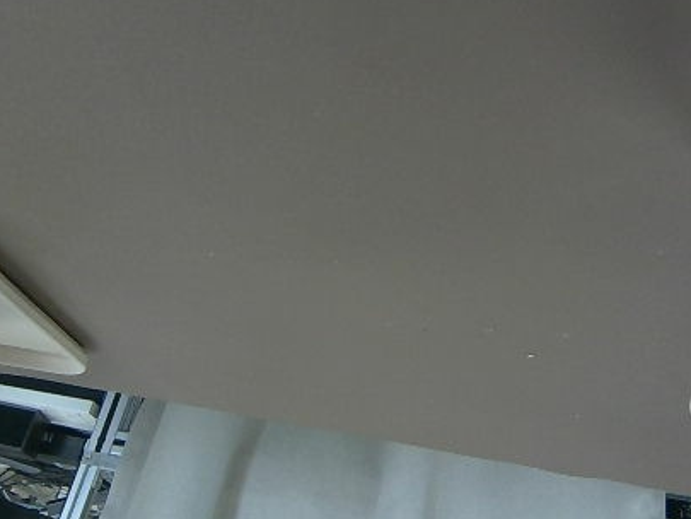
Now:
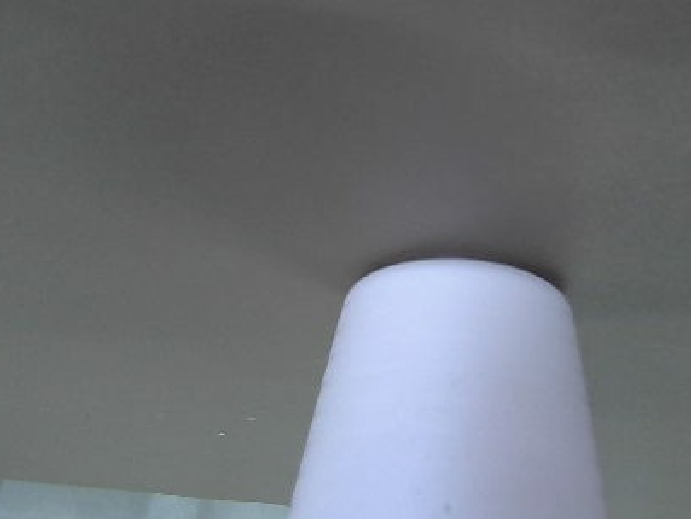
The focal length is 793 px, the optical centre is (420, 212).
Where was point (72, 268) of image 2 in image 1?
[512, 146]
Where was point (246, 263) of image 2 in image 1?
[652, 133]
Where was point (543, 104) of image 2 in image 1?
out of view
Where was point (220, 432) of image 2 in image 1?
[530, 354]
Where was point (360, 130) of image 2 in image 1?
out of view
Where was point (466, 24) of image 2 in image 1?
out of view
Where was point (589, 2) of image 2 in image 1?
out of view
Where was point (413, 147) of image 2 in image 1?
out of view
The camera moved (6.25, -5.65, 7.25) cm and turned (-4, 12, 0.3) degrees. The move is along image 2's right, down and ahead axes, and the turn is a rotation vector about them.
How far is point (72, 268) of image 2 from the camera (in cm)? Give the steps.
Same point in image 1: (512, 146)
Lens distortion: small
Without the rotation = (512, 146) rotated by (4, -12, -0.3) degrees = (345, 90)
Shift in x = 345 − 72 = 273 px
Pixels from centre = 345 − 420 = -75 px
Depth = (focal length × move right − pixels from centre × move ahead) / shift = (793 × 6.25 − (-75) × 7.25) / 273 = (4956.25 − (-543.75)) / 273 = 5500 / 273 = 20.1 cm
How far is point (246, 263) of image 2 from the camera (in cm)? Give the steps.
Same point in image 1: (652, 133)
Lens distortion: small
Without the rotation = (652, 133) rotated by (4, -12, -0.3) degrees = (480, 80)
Shift in x = 480 − 246 = 234 px
Pixels from centre = 480 − 420 = 60 px
Depth = (focal length × move right − pixels from centre × move ahead) / shift = (793 × 6.25 − 60 × 7.25) / 234 = (4956.25 − 435) / 234 = 4521.25 / 234 = 19.3 cm
